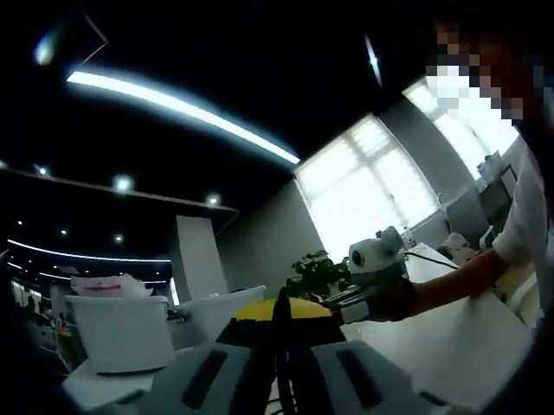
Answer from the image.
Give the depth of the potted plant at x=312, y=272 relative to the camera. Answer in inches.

36.6 inches

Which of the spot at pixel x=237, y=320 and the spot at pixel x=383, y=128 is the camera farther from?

The spot at pixel x=383, y=128

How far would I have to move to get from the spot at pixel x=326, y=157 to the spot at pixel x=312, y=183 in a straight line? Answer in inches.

19.6 inches

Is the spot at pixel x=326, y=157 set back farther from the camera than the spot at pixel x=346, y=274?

Yes

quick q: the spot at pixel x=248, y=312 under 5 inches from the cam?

Yes

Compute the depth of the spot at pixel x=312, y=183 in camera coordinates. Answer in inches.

117.7 inches

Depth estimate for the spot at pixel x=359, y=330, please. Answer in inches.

15.2 inches

